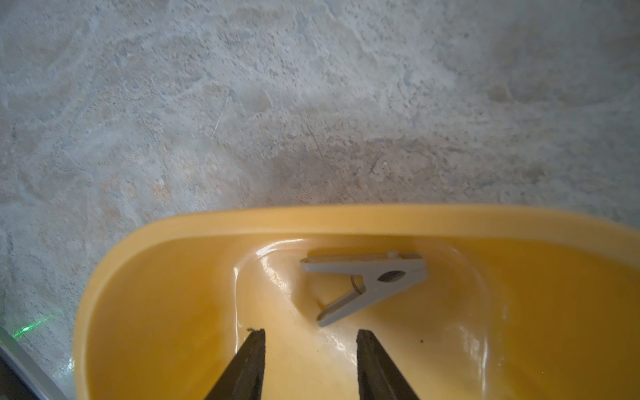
**If this image were displayed normally, would the part of the shallow yellow plastic box at (518, 322) show up on the left or right half?**
Right

**Which half of the picture (right or left) would you mask so that the part of the shallow yellow plastic box at (518, 322) stays visible?**
Left

